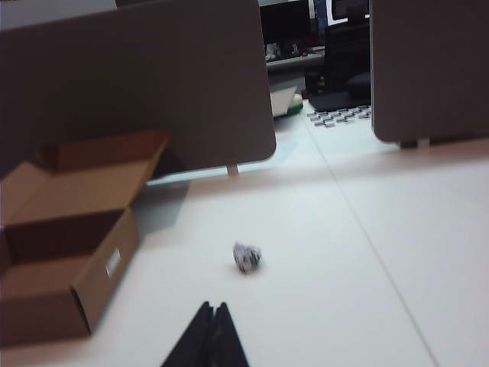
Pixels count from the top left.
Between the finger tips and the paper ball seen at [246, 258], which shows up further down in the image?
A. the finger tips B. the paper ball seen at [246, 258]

A

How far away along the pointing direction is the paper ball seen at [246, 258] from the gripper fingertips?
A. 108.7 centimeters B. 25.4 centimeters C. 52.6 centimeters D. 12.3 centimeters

B

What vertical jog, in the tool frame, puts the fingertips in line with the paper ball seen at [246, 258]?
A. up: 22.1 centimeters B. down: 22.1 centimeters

B

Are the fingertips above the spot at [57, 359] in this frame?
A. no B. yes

B

